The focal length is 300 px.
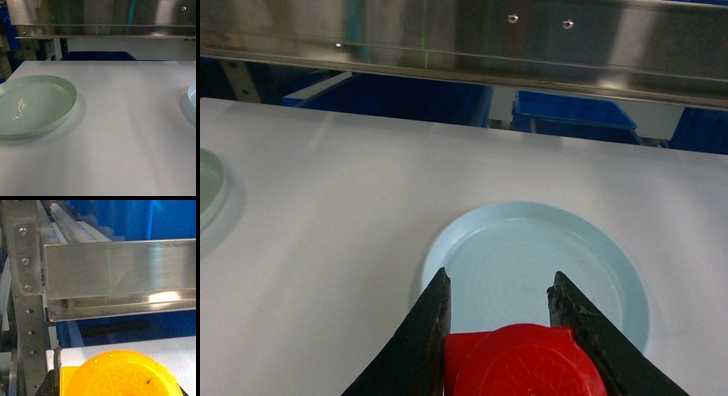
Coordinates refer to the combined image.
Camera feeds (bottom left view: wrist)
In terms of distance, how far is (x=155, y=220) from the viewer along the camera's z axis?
1.221 ft

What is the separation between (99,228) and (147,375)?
0.47 m

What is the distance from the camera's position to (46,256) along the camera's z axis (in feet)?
1.16

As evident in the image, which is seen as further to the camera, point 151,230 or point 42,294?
point 42,294

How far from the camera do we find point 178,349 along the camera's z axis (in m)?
0.48

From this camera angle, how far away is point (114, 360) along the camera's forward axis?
0.07 metres

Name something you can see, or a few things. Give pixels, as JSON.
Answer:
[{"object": "steel rail", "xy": [175, 276]}]

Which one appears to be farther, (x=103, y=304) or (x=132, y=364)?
(x=103, y=304)

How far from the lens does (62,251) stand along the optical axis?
13.98 inches

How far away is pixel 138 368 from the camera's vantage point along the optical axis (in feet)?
0.23

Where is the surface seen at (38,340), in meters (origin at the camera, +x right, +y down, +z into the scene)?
(-0.117, 0.084, 0.574)

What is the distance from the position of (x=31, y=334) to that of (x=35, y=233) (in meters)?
0.20

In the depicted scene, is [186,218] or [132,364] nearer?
[132,364]

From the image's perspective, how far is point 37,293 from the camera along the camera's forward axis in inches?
20.31

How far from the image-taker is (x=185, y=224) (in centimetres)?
38.1

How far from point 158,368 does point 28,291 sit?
0.46 meters

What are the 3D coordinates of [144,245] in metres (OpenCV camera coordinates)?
(0.056, -0.064, 0.371)

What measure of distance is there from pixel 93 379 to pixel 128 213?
0.33 m
